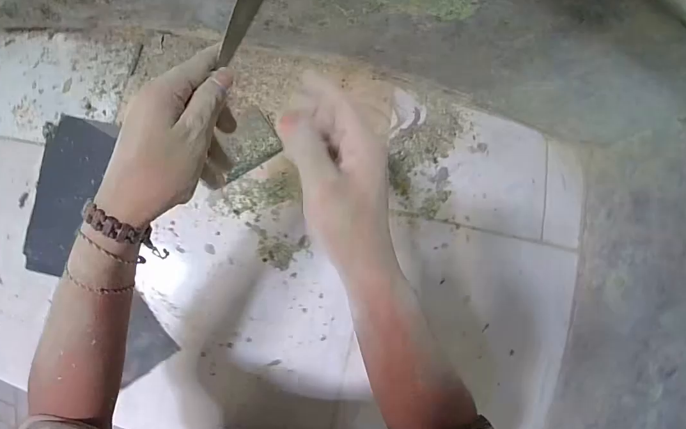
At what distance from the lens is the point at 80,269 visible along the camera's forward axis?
0.665 feet

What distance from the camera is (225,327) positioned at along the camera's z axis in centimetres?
50.6

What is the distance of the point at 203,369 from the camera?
492 millimetres

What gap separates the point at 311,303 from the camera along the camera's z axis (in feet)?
1.747

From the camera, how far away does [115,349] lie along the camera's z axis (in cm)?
24.5

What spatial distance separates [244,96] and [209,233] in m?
0.203

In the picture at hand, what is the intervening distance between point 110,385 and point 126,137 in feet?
0.651

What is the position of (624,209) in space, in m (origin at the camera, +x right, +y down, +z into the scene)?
(0.471, -0.010, 0.529)

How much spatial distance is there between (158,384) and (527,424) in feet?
2.027

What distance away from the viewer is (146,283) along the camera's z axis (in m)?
0.488

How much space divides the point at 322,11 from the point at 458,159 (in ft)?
0.986

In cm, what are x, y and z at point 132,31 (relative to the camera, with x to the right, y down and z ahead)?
(-31.9, -29.0, 50.1)

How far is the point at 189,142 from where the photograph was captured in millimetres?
214

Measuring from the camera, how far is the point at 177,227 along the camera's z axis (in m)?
0.507

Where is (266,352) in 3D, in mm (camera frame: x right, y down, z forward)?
(-103, 190, 511)

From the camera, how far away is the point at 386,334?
272 mm

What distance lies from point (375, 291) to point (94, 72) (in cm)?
54.7

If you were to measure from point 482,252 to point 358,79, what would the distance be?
32.4 centimetres
